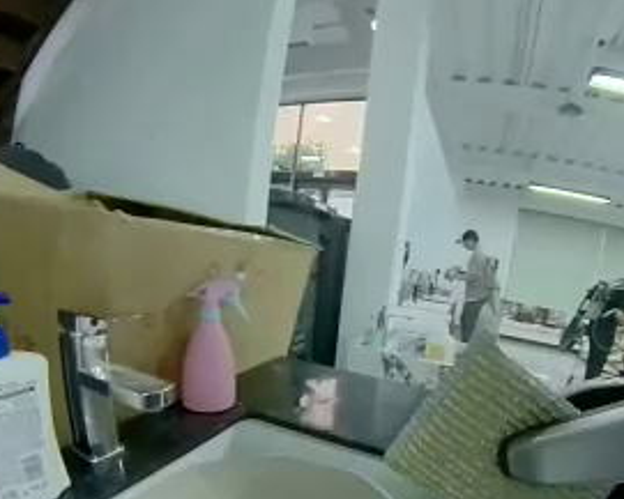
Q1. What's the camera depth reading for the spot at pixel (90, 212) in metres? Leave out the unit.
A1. 0.396

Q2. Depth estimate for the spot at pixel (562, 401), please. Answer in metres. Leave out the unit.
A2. 0.137

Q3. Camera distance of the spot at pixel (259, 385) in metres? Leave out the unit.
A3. 0.600

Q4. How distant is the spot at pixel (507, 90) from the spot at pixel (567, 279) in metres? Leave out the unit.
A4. 2.682

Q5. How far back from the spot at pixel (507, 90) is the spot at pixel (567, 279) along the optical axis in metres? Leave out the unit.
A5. 1.045

